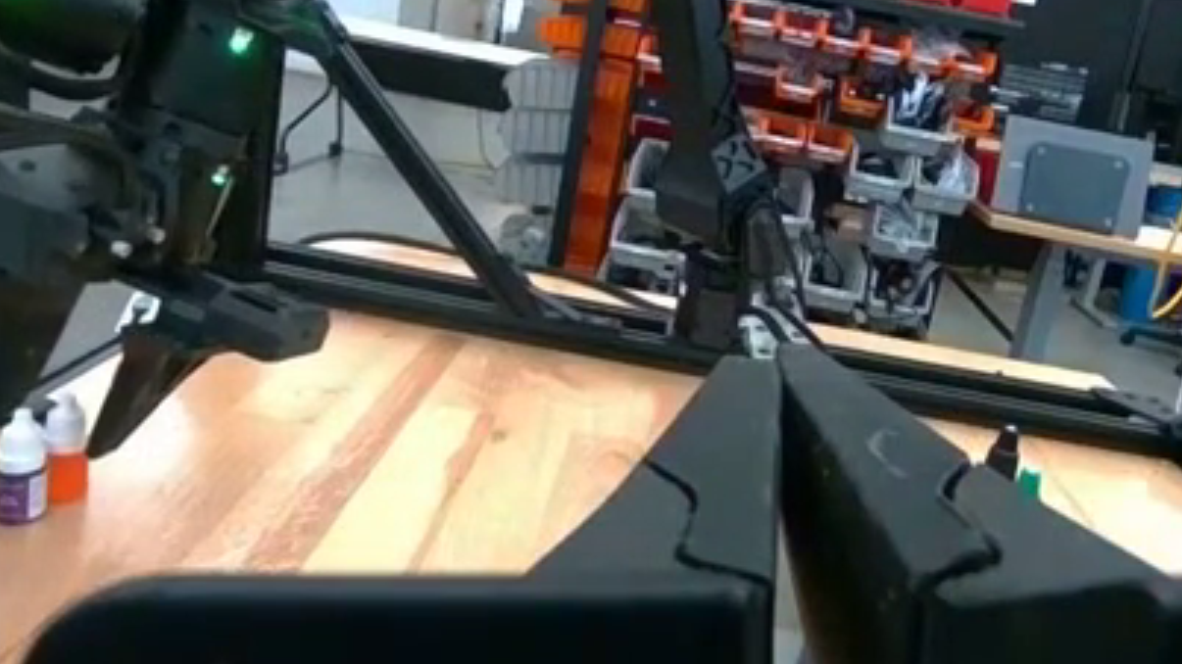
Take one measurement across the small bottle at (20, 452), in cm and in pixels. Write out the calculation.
Actual size ≈ 4.9 cm
Endpoints: (20, 409), (20, 524)
Size in pixels = 524 − 409 = 115 px
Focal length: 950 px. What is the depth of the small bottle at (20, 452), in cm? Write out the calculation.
Distance from the camera = focal length × actual size ÷ size in pixels = 950 × 4.9 ÷ 115 = 40.5 cm
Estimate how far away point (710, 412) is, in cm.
8.5
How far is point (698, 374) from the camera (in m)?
0.70
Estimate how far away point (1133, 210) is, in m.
2.27
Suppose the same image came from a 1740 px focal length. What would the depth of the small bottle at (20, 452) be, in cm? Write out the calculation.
Distance from the camera = focal length × actual size ÷ size in pixels = 1740 × 4.9 ÷ 115 = 74.1 cm
